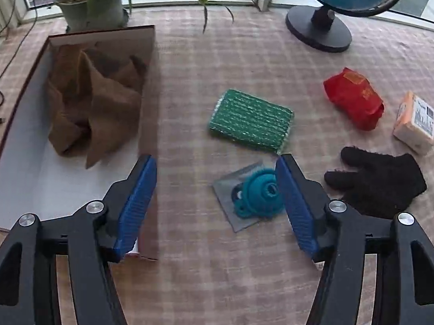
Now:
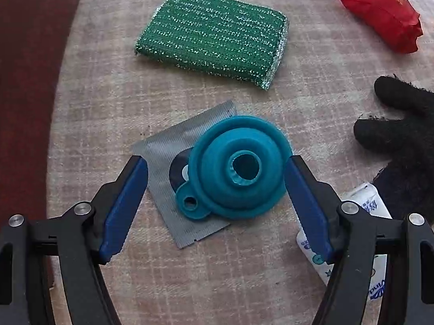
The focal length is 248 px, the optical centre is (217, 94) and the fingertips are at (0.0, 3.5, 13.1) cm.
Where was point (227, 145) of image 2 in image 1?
[263, 181]
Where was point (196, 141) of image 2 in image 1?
[245, 179]
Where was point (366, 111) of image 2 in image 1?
[333, 166]
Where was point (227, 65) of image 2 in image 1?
[260, 141]
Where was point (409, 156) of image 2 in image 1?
[359, 192]
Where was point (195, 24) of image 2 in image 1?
[242, 116]
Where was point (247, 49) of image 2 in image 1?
[270, 133]
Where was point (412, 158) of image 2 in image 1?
[361, 193]
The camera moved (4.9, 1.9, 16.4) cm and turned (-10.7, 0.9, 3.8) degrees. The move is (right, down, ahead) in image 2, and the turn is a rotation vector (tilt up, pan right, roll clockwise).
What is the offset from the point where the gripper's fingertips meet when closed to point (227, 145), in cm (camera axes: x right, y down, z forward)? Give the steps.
In image 1: (263, 181)
Lens distortion: too large to triangulate
Depth by eye ≈ 13.6 cm
Right of the camera = (x − centre x) × depth / focal length = (227 − 217) × 13.6 / 248 = 0.5 cm
Down from the camera = (y − centre y) × depth / focal length = (145 − 94) × 13.6 / 248 = 2.8 cm
From the fingertips = (right, down, depth) − fingertips = (0.5, 2.8, 13.6) − (0.0, 3.5, 13.1) = (0.5, -0.7, 0.5) cm
Would closing now pinch that exact spot? maybe
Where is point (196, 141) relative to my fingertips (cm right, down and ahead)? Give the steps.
In image 1: (245, 179)
Lens distortion: small
Corrected for the turn = (245, 179) rotated by (10.7, -0.9, -3.8) degrees = (244, 128)
Disparity in x = 244 − 196 = 48 px
Pixels from centre = 244 − 217 = 27 px
Depth = (focal length × move right − pixels from centre × move ahead) / disparity = (248 × 4.9 − 27 × 16.4) / 48 = (1215.2 − 442.8) / 48 = 772.4 / 48 = 16.1 cm
Right of the camera = (x − centre x) × depth / focal length = (196 − 217) × 16.1 / 248 = -1.4 cm
Down from the camera = (y − centre y) × depth / focal length = (141 − 94) × 16.1 / 248 = 3.1 cm
From the fingertips = (right, down, depth) − fingertips = (-1.4, 3.1, 16.1) − (0.0, 3.5, 13.1) = (-1.4, -0.4, 3.0) cm
Would closing now pinch that exact spot? no
